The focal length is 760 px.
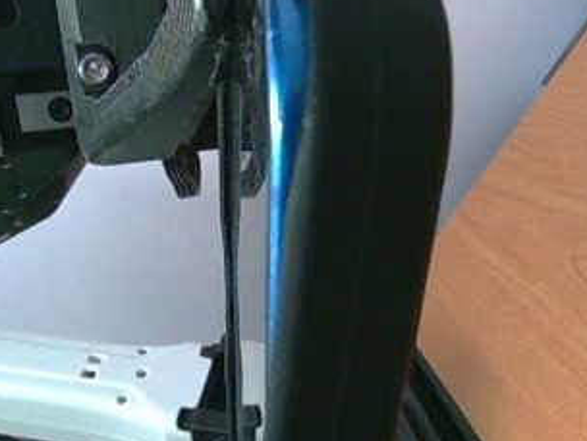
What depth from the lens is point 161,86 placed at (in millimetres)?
130

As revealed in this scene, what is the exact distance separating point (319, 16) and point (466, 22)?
67.6 cm

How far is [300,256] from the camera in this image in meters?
0.061

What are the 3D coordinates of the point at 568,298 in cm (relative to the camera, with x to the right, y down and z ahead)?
(16.4, 4.7, 44.5)

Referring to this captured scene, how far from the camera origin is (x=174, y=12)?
0.119 m

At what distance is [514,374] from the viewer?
0.447m

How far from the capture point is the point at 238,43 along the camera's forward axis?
4.42 inches

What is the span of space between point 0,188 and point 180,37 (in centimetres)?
20.0

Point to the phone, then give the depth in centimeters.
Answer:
(284, 82), 5.9 centimeters

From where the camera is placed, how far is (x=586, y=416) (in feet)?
1.235

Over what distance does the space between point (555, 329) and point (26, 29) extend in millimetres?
356

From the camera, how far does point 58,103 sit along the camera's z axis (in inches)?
7.22

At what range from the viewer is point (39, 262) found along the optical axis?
71.3 centimetres

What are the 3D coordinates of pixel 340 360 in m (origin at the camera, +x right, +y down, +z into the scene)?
(0.004, 0.012, 0.064)

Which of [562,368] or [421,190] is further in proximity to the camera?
[562,368]

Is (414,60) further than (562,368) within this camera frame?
No

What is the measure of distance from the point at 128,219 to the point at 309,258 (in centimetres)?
66.6

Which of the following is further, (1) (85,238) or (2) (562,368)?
(1) (85,238)
